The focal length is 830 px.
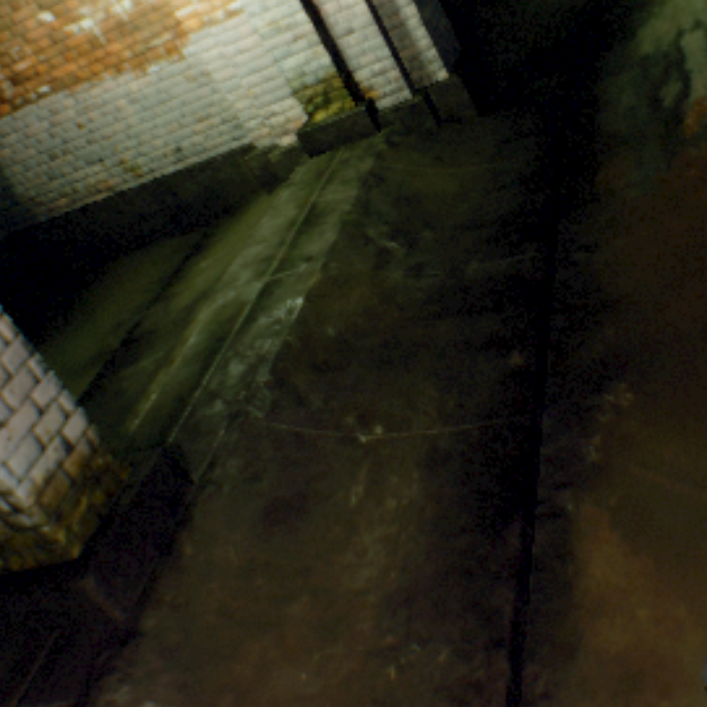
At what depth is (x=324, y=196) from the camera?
5.76 meters

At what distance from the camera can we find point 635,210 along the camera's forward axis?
15.1 ft

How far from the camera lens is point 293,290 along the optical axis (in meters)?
4.83

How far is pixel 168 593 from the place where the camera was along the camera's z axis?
3.42 m

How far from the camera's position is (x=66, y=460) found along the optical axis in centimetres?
343

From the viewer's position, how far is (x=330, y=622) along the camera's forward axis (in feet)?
10.7

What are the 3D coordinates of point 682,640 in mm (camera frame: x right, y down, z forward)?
(1032, 866, 2696)

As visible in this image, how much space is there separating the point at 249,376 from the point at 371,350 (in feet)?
2.01

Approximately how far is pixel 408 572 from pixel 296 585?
429 millimetres

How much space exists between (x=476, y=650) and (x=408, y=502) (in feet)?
2.45

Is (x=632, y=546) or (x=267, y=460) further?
(x=267, y=460)

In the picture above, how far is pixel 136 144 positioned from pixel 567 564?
596 cm

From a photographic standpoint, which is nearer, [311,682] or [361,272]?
[311,682]

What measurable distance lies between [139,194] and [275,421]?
4.61 meters

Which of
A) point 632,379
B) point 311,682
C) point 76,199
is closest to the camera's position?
point 311,682

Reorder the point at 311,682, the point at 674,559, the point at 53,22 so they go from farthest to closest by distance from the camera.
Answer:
the point at 53,22, the point at 311,682, the point at 674,559

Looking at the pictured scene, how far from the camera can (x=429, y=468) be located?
12.0 feet

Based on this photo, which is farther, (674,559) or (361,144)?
(361,144)

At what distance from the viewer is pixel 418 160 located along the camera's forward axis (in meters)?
5.88

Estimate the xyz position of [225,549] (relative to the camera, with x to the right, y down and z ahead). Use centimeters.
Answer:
(-46, 71, 355)

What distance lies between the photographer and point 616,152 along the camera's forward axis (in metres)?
5.21

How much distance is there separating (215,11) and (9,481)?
13.9 feet

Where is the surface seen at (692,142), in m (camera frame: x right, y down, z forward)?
(2.12, -1.31, 4.83)
